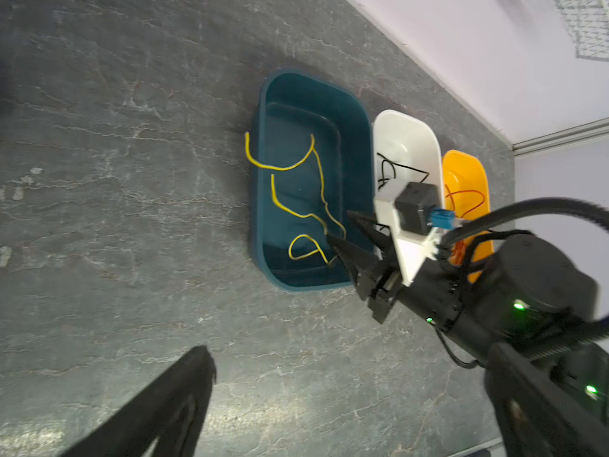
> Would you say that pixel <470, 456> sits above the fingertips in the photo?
No.
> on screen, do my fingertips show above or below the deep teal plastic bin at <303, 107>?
Below.
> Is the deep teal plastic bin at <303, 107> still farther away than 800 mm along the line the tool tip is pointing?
No.
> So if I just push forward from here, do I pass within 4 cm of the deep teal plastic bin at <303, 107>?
No.
